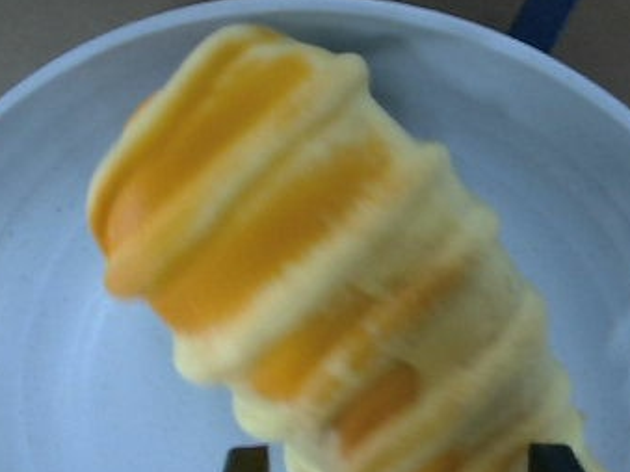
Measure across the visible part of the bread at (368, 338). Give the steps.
Actual size ≈ 5.7 cm
Opposite edges: (246, 429), (499, 242)
Size in the image = √((499 − 246)² + (429 − 242)²) = 315 px
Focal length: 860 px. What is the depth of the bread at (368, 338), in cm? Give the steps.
Distance from the camera = focal length × actual size / size in the image = 860 × 5.7 / 315 = 15.6 cm
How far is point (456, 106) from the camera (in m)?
0.175
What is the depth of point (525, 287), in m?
0.161
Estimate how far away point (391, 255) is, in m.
0.151
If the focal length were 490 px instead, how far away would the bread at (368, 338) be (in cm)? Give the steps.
Distance from the camera = focal length × actual size / size in the image = 490 × 5.7 / 315 = 8.9 cm
